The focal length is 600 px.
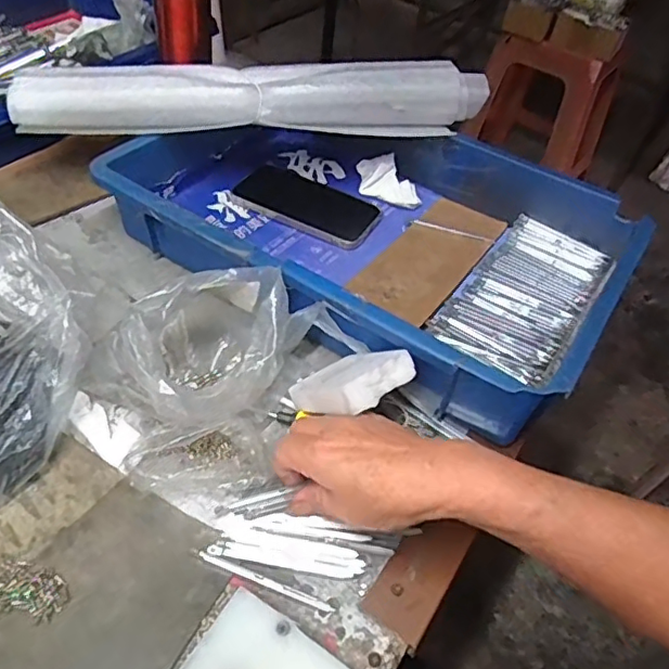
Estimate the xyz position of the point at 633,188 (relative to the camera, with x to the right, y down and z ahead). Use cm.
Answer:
(84.7, -41.4, 171.0)

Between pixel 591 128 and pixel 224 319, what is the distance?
1.495 metres

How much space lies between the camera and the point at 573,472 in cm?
118.1

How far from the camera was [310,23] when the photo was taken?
1768 mm

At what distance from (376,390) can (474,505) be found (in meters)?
0.102

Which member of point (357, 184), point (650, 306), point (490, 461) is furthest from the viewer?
point (650, 306)

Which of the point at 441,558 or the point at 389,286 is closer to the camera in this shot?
the point at 441,558

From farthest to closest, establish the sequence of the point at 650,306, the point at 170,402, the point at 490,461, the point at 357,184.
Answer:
the point at 650,306 → the point at 357,184 → the point at 170,402 → the point at 490,461

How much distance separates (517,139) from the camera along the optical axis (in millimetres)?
1781

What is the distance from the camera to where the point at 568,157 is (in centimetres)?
162.4

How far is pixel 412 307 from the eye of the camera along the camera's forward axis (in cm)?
52.4

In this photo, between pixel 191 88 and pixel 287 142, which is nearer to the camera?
pixel 191 88

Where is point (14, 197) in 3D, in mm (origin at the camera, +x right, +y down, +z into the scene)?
(-303, -129, 569)

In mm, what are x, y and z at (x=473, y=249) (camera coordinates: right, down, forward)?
(134, -82, 585)

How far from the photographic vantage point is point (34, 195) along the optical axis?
1.895ft

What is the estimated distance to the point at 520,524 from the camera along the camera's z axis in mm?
327

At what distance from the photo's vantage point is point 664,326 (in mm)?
1452

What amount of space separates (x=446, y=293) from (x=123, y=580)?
0.344 metres

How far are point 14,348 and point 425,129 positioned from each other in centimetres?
41.9

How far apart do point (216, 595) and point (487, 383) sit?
21.3 centimetres

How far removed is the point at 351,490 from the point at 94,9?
31.62 inches

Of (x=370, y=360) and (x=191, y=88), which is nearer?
(x=370, y=360)

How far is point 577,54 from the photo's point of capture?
55.20 inches
